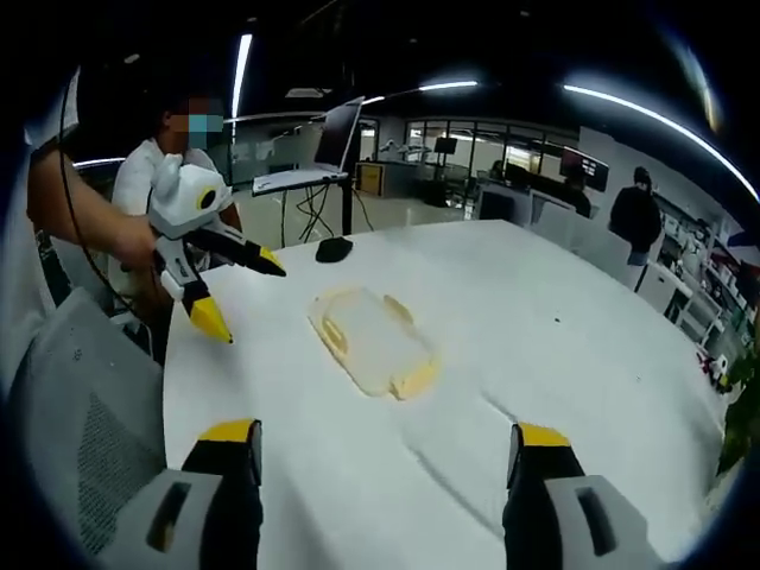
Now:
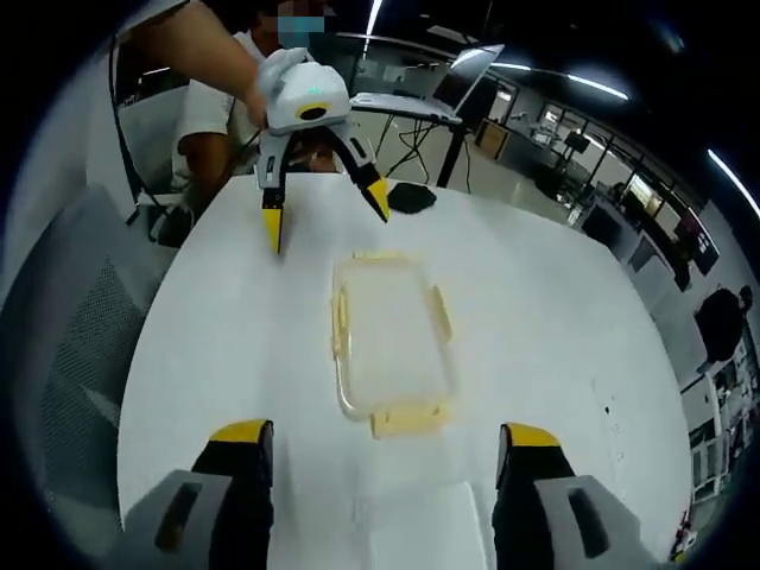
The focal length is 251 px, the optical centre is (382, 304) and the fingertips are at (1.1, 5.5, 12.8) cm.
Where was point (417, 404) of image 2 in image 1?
[418, 366]
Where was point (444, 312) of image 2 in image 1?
[401, 307]
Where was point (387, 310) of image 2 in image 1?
[360, 323]
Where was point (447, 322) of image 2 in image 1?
[406, 312]
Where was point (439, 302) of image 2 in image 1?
[394, 302]
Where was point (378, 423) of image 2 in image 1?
[399, 389]
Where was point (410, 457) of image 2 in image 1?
[432, 401]
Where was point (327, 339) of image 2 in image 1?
[328, 356]
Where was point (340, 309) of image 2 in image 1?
[330, 331]
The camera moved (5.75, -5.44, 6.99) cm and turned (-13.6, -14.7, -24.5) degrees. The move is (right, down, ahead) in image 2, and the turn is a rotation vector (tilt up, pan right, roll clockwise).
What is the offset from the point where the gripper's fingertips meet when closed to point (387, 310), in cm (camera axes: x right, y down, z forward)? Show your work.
Same point in image 1: (360, 323)
Lens distortion: small
Corrected for the turn = (360, 323) rotated by (13.6, 14.7, 24.5) degrees = (430, 267)
Shift in x = 430 - 387 = 43 px
Pixels from centre = 430 - 382 = 48 px
Depth = (focal length × move right - pixels from centre × move ahead) / shift = (251 × 5.75 - 48 × 6.99) / 43 = (1443.25 - 335.52) / 43 = 1107.73 / 43 = 25.8 cm
Right of the camera = (x - centre x) × depth / focal length = (387 - 382) × 25.8 / 251 = 0.5 cm
Down from the camera = (y - centre y) × depth / focal length = (310 - 304) × 25.8 / 251 = 0.6 cm
Offset = (right, down, depth) - fingertips = (0.5, 0.6, 25.8) - (1.1, 5.5, 12.8) = (-0.6, -4.9, 13.0) cm
Would closing now pinch that exact spot? no
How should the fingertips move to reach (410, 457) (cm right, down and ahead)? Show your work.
Same point in image 1: (432, 401)
Lens distortion: too large to triangulate
Depth by eye ≈ 17.6 cm
Right of the camera ≈ 2.3 cm
Down from the camera ≈ 12.5 cm
Offset = (right, down, depth) - fingertips = (2.3, 12.5, 17.6) - (1.1, 5.5, 12.8) = (1.2, 7.0, 4.8) cm
Would closing now pinch that exact spot? no
